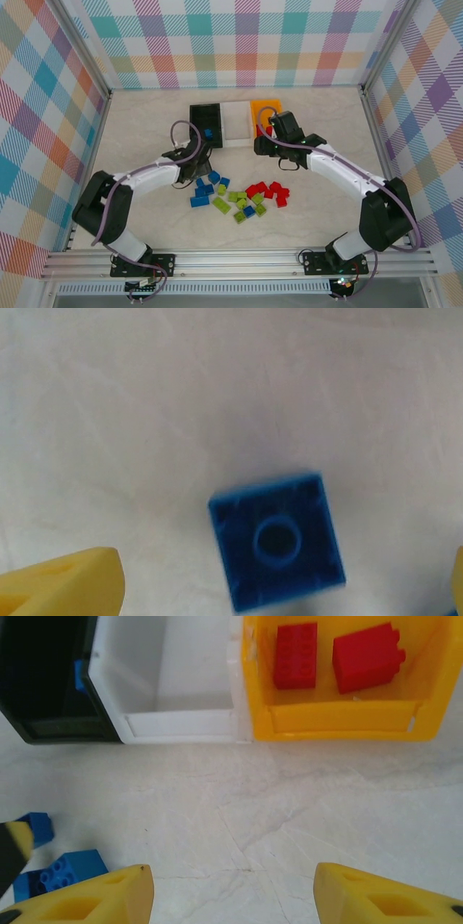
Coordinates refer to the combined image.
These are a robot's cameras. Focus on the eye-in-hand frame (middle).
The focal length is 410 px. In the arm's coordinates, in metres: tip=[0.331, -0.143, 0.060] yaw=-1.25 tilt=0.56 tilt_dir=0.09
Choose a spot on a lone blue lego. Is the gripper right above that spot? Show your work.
Lone blue lego: at (277, 540)
Going straight down, the gripper lands at: (276, 548)
Gap right in the image ≈ 0.000 m
Gap up in the image ≈ 0.002 m
Image right, in the arm's axes = (cos(yaw), sin(yaw)) = (cos(-1.25), sin(-1.25)) = (0.315, -0.949)
Image up, in the arm's axes = (-sin(yaw), cos(yaw)) = (0.949, 0.315)
Move = gap right × image right + gap up × image up = 0.000 × (0.315, -0.949) + 0.002 × (0.949, 0.315) = (0.002, 0.001) m
Goal = tip + move = (0.331, -0.143) + (0.002, 0.001) = (0.333, -0.142) m
Length of the move = √(0.002² + 0.001²) = 0.002 m
Lined up (within 0.02 m)? 0.002 < 0.02, so yes
